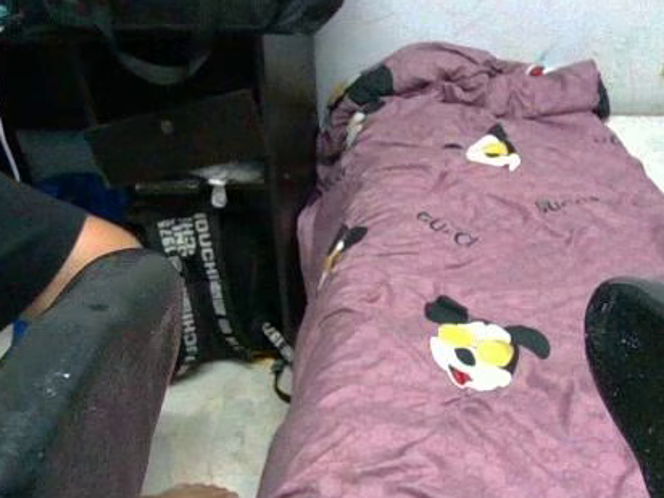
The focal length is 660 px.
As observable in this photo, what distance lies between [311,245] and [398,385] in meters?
0.541

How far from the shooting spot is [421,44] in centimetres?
123.6

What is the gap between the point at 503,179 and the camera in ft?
3.073

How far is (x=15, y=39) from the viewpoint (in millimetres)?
927

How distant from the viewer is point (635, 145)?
1109mm

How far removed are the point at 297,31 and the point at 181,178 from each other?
1.007 ft

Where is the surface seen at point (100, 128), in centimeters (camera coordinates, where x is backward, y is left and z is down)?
(-98.7, 34.5, -18.1)

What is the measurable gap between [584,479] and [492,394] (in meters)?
0.117

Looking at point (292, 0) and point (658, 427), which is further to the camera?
point (292, 0)

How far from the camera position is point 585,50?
121.3cm

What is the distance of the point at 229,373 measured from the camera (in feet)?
4.076

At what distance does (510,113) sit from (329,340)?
0.630 metres

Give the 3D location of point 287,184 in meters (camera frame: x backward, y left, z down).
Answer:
(-1.135, 0.076, -0.111)

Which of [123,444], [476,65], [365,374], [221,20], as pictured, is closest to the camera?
[123,444]

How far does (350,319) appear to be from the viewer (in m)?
0.718

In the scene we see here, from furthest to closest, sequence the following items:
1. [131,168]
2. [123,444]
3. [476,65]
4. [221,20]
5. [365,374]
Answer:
[476,65] > [131,168] > [221,20] > [365,374] > [123,444]

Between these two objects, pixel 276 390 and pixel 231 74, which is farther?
pixel 276 390

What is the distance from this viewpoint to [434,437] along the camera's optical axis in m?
0.561

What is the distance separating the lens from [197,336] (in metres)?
1.169

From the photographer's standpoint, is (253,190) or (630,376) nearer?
(630,376)

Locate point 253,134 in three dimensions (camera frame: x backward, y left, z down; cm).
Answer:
(-100.9, 11.9, -17.6)

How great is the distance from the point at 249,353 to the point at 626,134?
2.599ft

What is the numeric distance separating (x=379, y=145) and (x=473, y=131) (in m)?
0.154
